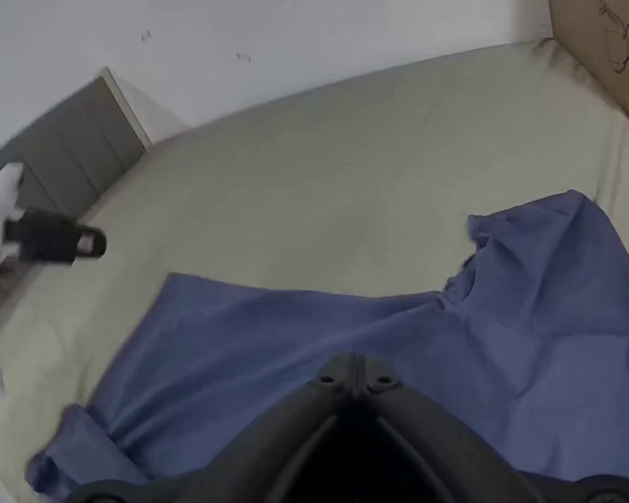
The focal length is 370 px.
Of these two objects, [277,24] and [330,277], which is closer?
[330,277]

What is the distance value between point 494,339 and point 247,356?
0.797 ft

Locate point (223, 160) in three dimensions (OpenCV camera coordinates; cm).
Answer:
(-22.5, -21.7, 85.7)

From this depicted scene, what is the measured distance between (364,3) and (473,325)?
92.1 centimetres

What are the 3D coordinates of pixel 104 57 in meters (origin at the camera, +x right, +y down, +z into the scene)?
(-0.857, -0.729, 1.166)

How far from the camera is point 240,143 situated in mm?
909

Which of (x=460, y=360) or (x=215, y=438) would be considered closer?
(x=460, y=360)

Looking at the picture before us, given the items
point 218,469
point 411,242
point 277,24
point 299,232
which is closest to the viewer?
point 218,469

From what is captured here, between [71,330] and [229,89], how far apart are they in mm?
915

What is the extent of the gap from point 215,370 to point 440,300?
0.797 feet

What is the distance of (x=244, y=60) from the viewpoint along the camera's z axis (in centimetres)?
105.9

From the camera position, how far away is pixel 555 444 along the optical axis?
196 mm

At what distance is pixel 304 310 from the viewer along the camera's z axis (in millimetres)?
394

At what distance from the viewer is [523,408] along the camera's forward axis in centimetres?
22.6

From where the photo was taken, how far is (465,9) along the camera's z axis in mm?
768

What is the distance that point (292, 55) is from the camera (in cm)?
100.7

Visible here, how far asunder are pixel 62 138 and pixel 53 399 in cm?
95.6

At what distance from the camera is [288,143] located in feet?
2.54

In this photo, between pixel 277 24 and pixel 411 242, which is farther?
pixel 277 24

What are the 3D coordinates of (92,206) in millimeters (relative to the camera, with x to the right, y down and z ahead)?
(-747, -127, 1088)

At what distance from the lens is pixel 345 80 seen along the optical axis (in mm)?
996

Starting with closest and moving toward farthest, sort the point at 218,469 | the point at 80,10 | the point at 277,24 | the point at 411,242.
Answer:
the point at 218,469, the point at 411,242, the point at 277,24, the point at 80,10

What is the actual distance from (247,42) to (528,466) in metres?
1.20
